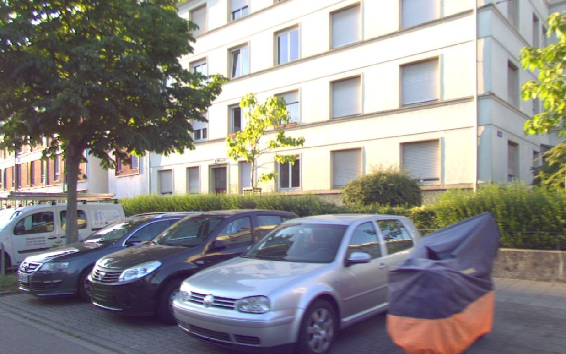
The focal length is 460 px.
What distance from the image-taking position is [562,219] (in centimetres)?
827

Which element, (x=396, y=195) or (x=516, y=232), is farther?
(x=396, y=195)

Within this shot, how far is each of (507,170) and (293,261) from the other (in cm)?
1470

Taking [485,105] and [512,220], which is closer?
[512,220]

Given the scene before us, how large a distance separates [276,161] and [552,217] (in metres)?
12.4

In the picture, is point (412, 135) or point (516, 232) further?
point (412, 135)

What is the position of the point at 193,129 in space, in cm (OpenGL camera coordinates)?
(-225, 114, -1162)

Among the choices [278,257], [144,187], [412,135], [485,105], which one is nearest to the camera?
[278,257]

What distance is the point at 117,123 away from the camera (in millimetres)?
9879

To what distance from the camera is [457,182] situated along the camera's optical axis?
1656 centimetres

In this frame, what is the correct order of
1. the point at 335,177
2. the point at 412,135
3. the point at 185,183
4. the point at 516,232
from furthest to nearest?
the point at 185,183
the point at 335,177
the point at 412,135
the point at 516,232

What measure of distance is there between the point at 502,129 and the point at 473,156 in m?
1.70

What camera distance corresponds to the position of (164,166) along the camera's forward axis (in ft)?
94.4

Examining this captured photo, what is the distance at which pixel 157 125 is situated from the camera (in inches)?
478

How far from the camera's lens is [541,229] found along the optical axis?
8.62 meters

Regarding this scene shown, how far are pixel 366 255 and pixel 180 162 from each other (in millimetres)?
23784

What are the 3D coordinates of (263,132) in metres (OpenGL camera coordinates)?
(-0.83, 1.87, -19.85)

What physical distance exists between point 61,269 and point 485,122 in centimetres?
1408

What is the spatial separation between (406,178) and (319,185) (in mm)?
5876

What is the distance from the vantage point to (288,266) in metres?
4.96

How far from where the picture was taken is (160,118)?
10.3 metres

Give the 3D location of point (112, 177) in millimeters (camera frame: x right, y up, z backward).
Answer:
(-12470, -91, -33594)

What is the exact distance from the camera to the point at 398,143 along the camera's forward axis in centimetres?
1823
